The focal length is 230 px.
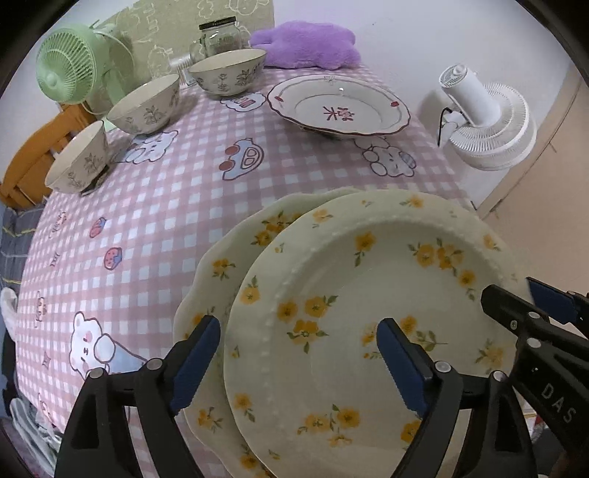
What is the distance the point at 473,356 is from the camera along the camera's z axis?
0.346ft

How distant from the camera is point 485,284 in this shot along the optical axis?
4.39 inches

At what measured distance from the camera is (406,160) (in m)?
0.219

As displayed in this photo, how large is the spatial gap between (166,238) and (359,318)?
0.578 feet

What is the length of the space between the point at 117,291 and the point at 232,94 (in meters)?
0.321

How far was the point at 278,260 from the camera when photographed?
0.129 m

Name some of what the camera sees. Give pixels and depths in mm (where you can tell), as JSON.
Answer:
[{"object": "purple plush", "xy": [305, 46]}, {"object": "glass jar", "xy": [217, 37]}, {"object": "green fan", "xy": [66, 70]}, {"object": "beaded top plate", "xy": [368, 316], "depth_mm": 136}, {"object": "pink checked tablecloth", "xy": [176, 191], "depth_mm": 207}]

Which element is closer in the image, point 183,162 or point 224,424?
point 224,424

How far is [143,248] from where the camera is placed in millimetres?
180

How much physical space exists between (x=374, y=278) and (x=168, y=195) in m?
0.212

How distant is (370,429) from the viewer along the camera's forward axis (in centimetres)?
10.7

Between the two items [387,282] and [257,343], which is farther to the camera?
[387,282]

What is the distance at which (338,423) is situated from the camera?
110 mm

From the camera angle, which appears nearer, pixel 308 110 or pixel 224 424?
pixel 224 424

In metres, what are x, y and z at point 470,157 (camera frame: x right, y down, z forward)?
(0.426, -0.246, 0.392)

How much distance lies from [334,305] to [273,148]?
0.180m

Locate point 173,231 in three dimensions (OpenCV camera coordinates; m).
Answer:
(-0.114, -0.024, 0.186)

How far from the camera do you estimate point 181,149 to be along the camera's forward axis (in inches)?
9.33
